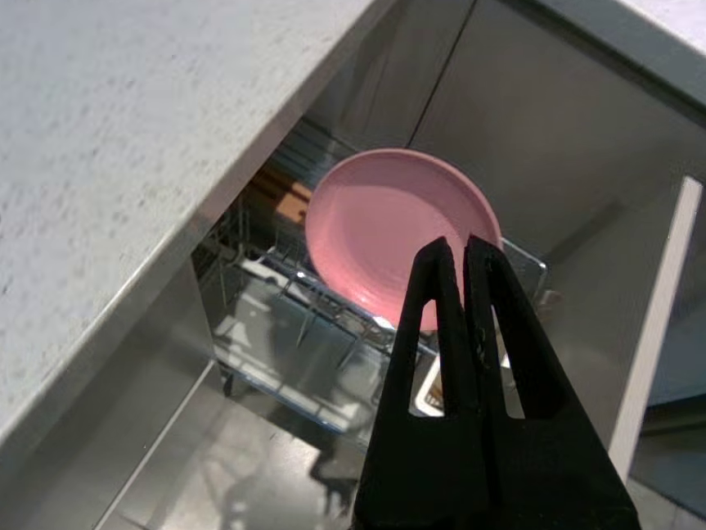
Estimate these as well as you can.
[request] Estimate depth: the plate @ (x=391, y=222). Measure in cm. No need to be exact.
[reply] 60 centimetres
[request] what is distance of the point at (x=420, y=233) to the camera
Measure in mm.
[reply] 591 millimetres
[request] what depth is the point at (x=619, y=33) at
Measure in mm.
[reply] 480 millimetres
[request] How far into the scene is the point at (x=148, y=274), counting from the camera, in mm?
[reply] 315 millimetres
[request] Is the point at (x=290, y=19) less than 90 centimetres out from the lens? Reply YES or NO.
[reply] YES
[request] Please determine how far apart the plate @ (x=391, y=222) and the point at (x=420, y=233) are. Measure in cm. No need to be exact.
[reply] 3 centimetres
